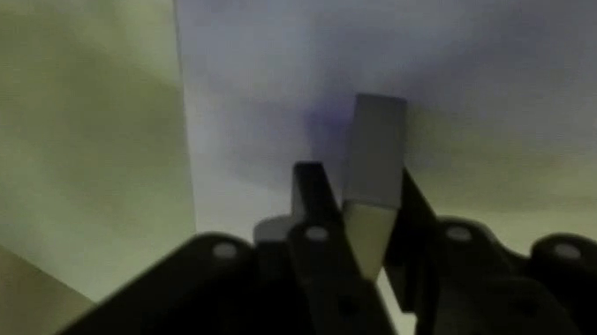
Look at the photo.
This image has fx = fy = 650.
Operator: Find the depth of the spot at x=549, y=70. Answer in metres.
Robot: Estimated at 0.150 metres.
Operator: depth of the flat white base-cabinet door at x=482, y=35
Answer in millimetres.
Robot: Roughly 146 millimetres.
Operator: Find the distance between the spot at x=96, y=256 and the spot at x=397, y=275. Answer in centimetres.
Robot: My estimate is 65.2 centimetres.
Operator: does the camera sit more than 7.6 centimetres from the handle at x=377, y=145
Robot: yes
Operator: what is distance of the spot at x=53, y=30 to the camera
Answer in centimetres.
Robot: 44.1 centimetres, roughly.
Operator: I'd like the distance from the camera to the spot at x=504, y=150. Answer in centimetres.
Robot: The depth is 16.8 centimetres.
